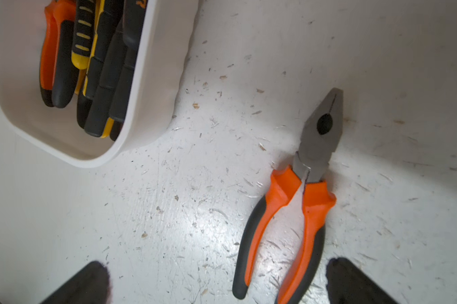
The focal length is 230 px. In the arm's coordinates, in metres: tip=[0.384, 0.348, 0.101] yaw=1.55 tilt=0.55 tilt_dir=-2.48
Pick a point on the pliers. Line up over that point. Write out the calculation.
Pliers: at (324, 124)
Spot straight below the gripper: (251, 217)
Gap right in the image ≈ 0.046 m
Gap up in the image ≈ 0.062 m
Image right, in the arm's axes = (cos(yaw), sin(yaw)) = (cos(1.55), sin(1.55)) = (0.021, 1.000)
Image up, in the arm's axes = (-sin(yaw), cos(yaw)) = (-1.000, 0.021)
Move = gap right * image right + gap up * image up = 0.046 * (0.021, 1.000) + 0.062 * (-1.000, 0.021) = (-0.061, 0.047) m
New position = tip + move = (0.384, 0.348) + (-0.061, 0.047) = (0.323, 0.395) m
Distance to move = sqrt((-0.061)^2 + 0.047^2) = 0.077 m
Lined up already (within 0.02 m)? 0.077 >= 0.02, so no
